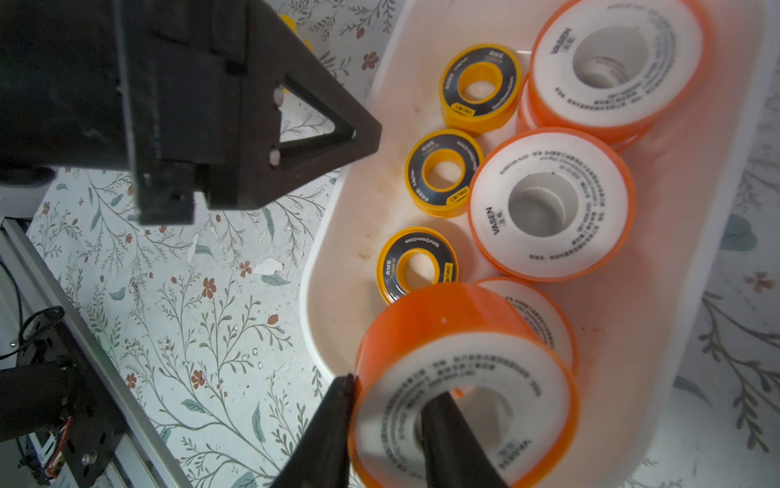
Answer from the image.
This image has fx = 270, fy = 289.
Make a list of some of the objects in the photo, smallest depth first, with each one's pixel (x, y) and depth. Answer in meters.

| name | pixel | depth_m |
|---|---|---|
| white plastic bin | [631, 317] | 0.126 |
| small yellow tape roll | [499, 65] | 0.186 |
| small yellow tape roll | [393, 262] | 0.186 |
| small yellow tape roll | [456, 146] | 0.187 |

